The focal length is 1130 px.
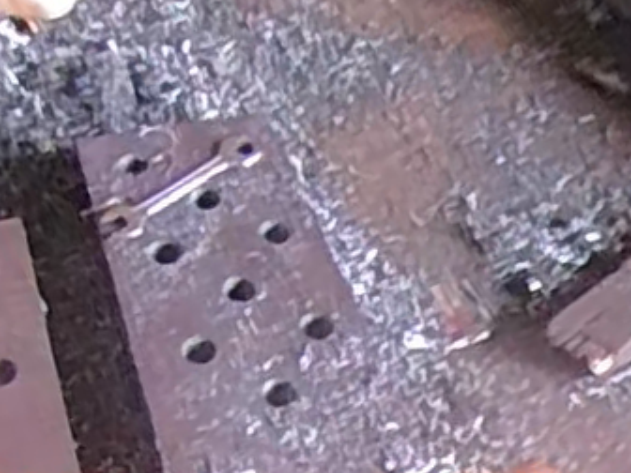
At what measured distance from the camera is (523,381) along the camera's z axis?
1023 millimetres

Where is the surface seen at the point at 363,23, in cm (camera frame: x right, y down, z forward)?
(5.6, -25.3, 136.7)

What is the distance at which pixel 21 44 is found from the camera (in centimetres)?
123.9

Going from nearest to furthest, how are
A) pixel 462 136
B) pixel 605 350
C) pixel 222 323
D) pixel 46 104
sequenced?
1. pixel 222 323
2. pixel 605 350
3. pixel 46 104
4. pixel 462 136

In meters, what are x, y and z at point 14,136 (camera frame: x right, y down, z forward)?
(-0.301, -0.100, 1.117)

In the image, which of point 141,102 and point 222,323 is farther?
point 141,102

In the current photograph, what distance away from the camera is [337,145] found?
1212mm

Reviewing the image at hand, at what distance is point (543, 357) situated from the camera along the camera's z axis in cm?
103.0

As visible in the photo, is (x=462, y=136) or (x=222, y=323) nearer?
(x=222, y=323)

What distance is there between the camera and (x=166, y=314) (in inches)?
35.81

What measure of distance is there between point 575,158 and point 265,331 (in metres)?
0.472

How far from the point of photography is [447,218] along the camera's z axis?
1.145 meters

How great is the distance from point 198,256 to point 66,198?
0.518 feet

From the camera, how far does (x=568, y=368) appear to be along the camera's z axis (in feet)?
3.325

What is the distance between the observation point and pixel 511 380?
1.024 metres

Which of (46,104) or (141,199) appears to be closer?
(141,199)

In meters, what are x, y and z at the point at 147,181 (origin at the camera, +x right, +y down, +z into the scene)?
(-0.151, -0.049, 1.006)

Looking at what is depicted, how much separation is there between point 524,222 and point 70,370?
0.476 metres

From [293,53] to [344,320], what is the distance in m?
0.474

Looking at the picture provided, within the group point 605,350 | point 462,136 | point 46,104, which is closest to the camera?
point 605,350

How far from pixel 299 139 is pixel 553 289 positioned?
0.315 metres

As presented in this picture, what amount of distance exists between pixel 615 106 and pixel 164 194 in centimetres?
55.9

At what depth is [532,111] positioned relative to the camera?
1272mm
